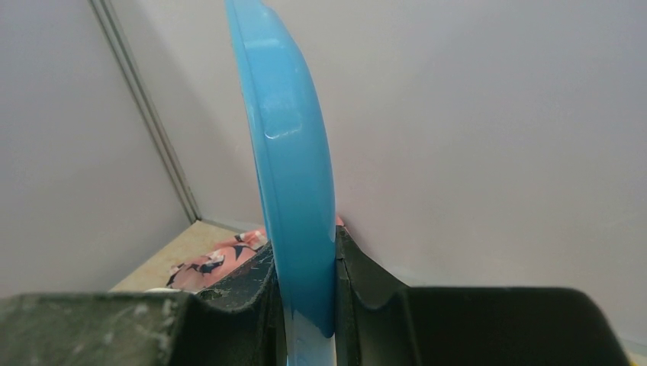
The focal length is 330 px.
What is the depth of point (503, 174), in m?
0.502
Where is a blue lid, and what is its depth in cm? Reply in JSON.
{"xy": [279, 94], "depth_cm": 8.8}
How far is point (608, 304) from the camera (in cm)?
52.5
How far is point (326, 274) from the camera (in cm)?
8.8
